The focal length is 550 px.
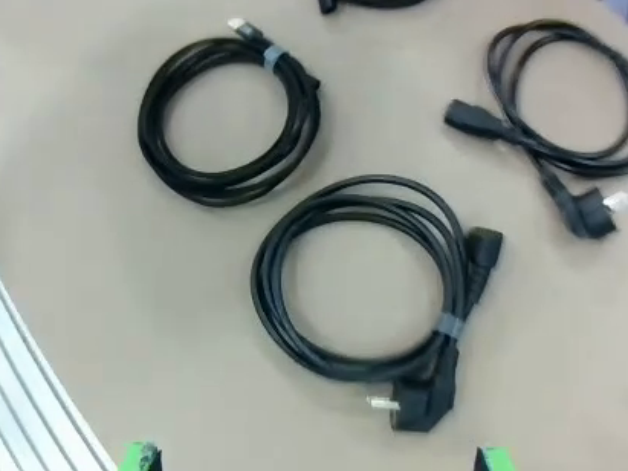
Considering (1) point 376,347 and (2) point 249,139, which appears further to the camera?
(2) point 249,139

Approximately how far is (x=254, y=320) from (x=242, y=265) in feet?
0.140

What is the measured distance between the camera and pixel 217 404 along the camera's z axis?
0.374 m

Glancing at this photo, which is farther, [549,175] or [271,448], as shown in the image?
[549,175]

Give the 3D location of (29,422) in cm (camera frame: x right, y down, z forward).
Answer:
(-31.2, 19.8, 52.4)

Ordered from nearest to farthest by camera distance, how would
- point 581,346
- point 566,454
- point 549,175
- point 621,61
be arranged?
point 566,454, point 581,346, point 549,175, point 621,61

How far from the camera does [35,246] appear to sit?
42.8 centimetres

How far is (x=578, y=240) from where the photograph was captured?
391 millimetres

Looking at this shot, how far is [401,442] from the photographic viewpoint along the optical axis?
35.6 cm

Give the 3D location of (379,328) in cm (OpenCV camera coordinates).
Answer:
(4.6, 6.5, 38.3)

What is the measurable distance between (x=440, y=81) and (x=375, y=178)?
113 millimetres

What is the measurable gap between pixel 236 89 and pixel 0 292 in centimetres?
37.4

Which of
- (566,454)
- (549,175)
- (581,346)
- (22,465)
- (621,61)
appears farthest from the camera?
(22,465)

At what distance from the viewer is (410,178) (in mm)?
417

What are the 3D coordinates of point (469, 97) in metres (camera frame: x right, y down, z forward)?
(0.128, -0.116, 0.437)

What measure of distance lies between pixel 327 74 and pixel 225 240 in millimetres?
165

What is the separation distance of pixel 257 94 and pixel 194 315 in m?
0.190

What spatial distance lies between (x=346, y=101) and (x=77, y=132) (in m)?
0.237

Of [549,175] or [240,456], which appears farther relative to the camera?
[549,175]

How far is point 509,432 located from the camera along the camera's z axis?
1.154ft

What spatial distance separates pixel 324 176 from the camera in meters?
0.423

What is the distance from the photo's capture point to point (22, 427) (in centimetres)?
52.3

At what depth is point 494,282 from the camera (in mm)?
386
